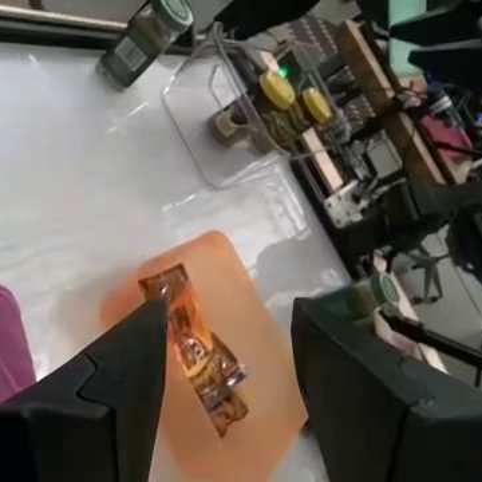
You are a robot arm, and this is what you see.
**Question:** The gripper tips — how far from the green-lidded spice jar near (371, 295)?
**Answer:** About 44.6 centimeters

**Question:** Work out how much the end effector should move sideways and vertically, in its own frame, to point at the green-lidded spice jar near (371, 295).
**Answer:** 19.6 centimeters to the right, then 17.3 centimeters down

